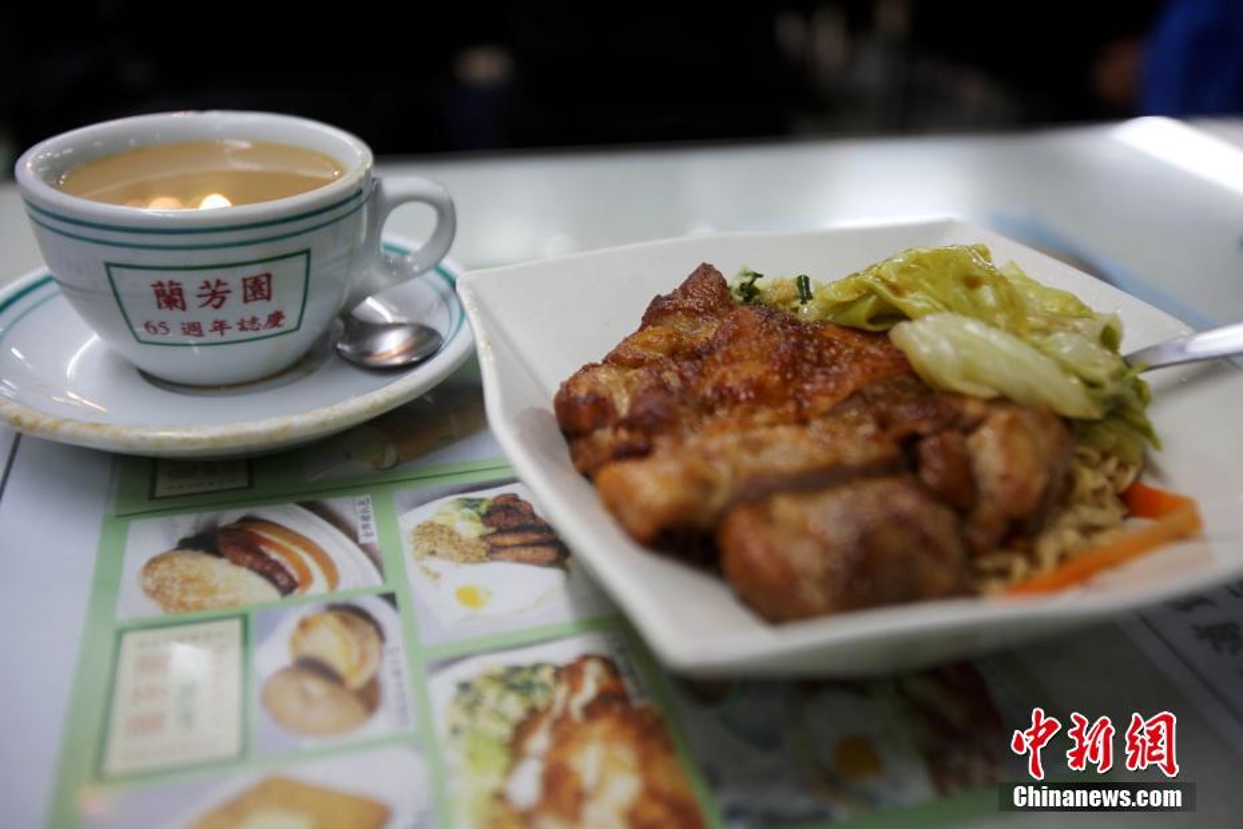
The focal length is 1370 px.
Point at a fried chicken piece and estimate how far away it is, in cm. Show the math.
Pixel: (714, 375)
Edges: (554, 407), (888, 340)
Span in pixels = sqrt((888 - 554)**2 + (407 - 340)**2) = 341 px
True span ~ 8.4 cm
Distance = focal length * true span / span in pixels = 1370 * 8.4 / 341 = 33.7 cm
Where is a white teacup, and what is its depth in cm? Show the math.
Pixel: (225, 252)
Edges: (40, 248), (449, 244)
Span in pixels = sqrt((449 - 40)**2 + (248 - 244)**2) = 409 px
True span ~ 10.9 cm
Distance = focal length * true span / span in pixels = 1370 * 10.9 / 409 = 36.5 cm
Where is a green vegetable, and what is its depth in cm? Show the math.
Pixel: (991, 337)
Edges: (754, 281), (1147, 397)
Span in pixels = sqrt((1147 - 754)**2 + (397 - 281)**2) = 410 px
True span ~ 10.4 cm
Distance = focal length * true span / span in pixels = 1370 * 10.4 / 410 = 34.8 cm
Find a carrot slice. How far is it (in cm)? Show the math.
Pixel: (1122, 546)
Edges: (1011, 595), (1195, 506)
Span in pixels = sqrt((1195 - 1011)**2 + (595 - 506)**2) = 204 px
True span ~ 4.6 cm
Distance = focal length * true span / span in pixels = 1370 * 4.6 / 204 = 30.9 cm
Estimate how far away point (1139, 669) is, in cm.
31.6
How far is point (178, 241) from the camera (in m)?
0.347
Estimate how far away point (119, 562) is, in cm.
33.3
